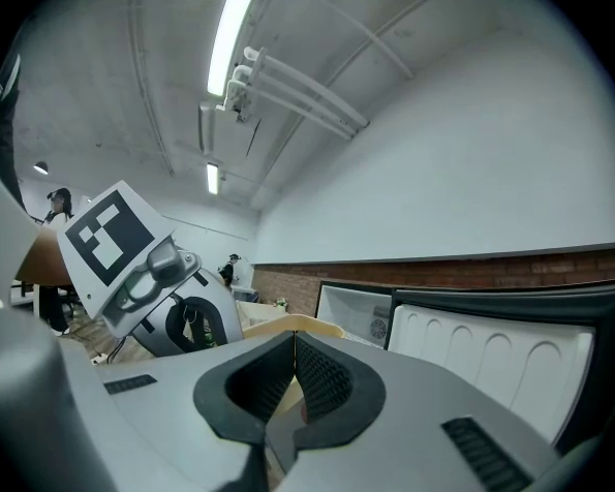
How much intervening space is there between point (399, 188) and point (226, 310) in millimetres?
1143

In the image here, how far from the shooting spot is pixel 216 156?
6.790 feet

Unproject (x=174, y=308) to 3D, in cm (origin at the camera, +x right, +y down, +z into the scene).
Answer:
(-11.8, 5.5, 10.7)

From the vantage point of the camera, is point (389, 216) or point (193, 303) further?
point (389, 216)

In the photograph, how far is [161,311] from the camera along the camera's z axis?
0.097m

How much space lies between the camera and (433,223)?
2.313 ft

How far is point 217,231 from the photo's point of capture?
13.194 ft

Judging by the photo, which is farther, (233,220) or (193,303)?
(233,220)

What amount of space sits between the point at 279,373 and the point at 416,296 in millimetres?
293

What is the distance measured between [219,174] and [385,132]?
3.134 meters

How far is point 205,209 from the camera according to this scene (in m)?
3.902

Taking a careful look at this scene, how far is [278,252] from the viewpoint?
8.403ft

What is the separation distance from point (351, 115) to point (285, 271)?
2.192m

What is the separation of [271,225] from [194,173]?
100.41 inches

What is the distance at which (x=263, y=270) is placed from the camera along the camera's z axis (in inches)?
137.63

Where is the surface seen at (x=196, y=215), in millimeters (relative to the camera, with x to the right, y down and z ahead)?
(-3088, -878, 3787)

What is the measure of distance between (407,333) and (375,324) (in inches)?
16.01

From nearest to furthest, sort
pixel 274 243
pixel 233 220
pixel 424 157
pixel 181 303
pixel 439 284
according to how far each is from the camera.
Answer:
pixel 181 303 → pixel 439 284 → pixel 424 157 → pixel 274 243 → pixel 233 220

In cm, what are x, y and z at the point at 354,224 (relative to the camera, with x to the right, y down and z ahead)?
(37.8, -17.3, 124.3)

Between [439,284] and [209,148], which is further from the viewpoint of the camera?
[209,148]

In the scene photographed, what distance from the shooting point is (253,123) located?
1.573 m

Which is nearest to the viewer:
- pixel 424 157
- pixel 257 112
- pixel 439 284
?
pixel 439 284

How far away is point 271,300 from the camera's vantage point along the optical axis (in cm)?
266.9
